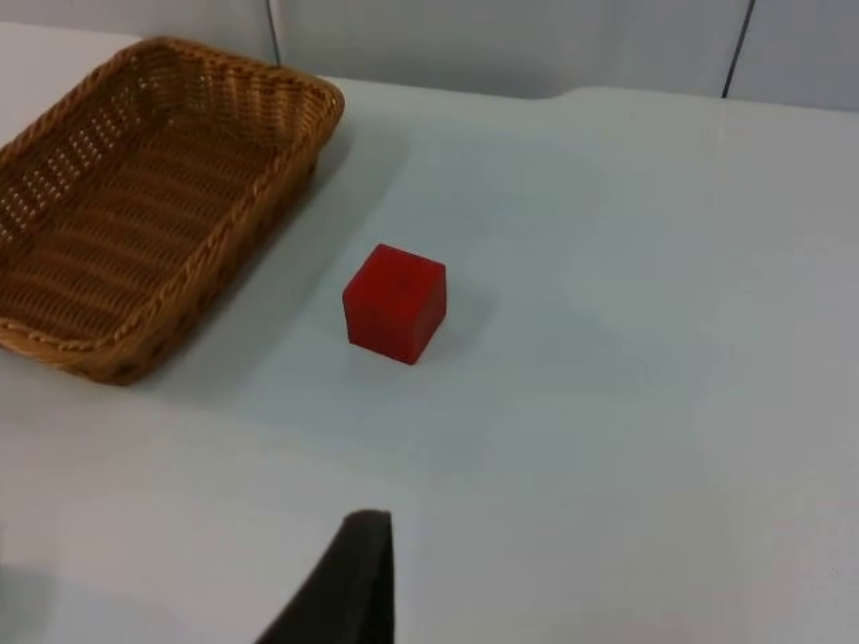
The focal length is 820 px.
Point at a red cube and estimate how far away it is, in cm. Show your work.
Location: (393, 302)
Opposite edges: (376, 351), (413, 253)
Apparent span = sqrt((413 - 376)^2 + (351 - 253)^2) = 105 px
Real span ≈ 6.8 cm
Distance from the camera = focal length * real span / apparent span = 820 * 6.8 / 105 = 53.1 cm
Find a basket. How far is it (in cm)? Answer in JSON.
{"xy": [82, 352], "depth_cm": 45.6}
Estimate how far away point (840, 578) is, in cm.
43.3
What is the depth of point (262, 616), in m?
0.428
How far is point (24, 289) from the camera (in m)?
0.560
